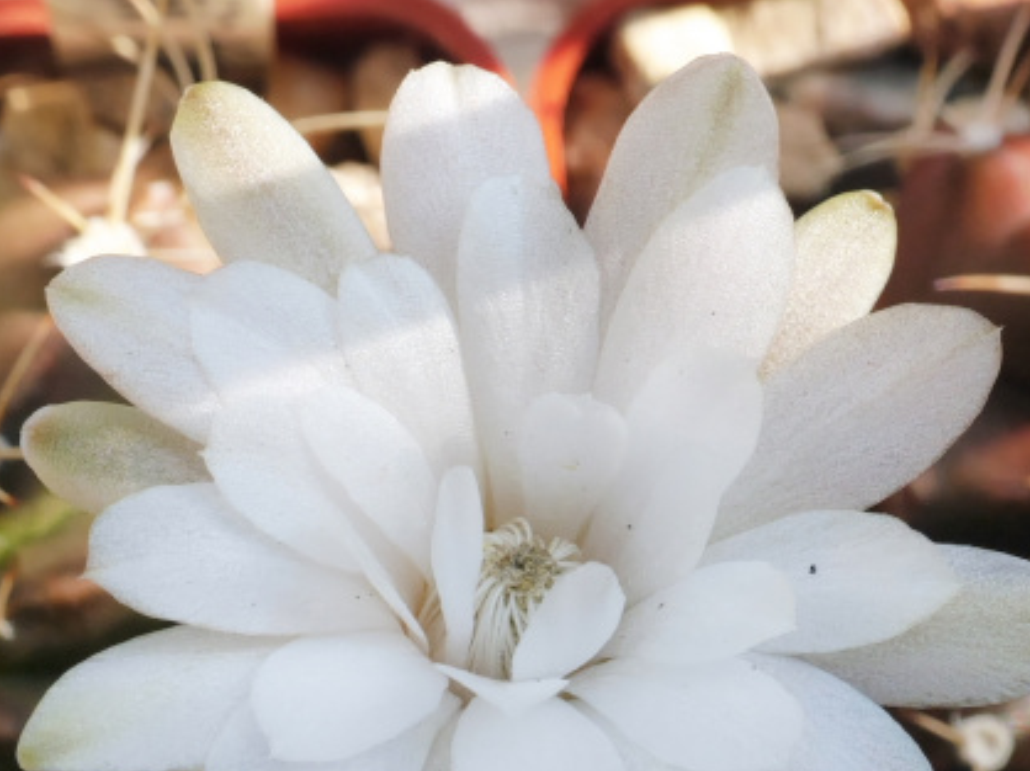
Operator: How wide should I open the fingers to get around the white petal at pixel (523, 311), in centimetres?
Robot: About 0.7 centimetres
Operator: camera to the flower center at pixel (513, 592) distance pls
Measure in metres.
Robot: About 0.103 metres
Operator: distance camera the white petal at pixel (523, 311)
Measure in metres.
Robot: About 0.098 metres
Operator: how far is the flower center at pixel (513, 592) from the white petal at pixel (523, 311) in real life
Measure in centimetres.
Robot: About 1.4 centimetres
